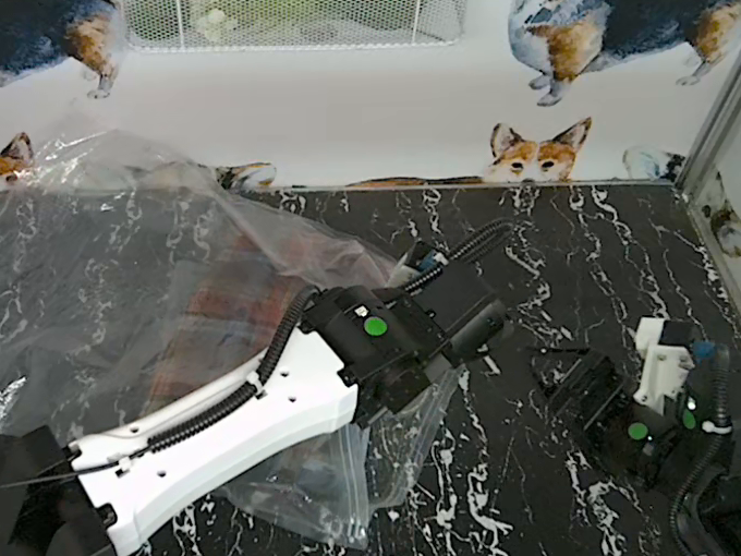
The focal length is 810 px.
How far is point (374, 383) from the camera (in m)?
0.534
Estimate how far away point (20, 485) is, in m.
0.479
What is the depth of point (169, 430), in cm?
49.1
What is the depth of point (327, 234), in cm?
105.6
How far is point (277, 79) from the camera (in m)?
1.124
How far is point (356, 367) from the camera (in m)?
0.528
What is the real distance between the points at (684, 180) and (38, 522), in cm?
112.5
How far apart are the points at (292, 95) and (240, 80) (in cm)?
7.7
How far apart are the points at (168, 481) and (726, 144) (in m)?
1.059
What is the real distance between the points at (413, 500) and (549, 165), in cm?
60.2
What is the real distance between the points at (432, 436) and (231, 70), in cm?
55.3
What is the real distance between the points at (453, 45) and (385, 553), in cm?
57.6
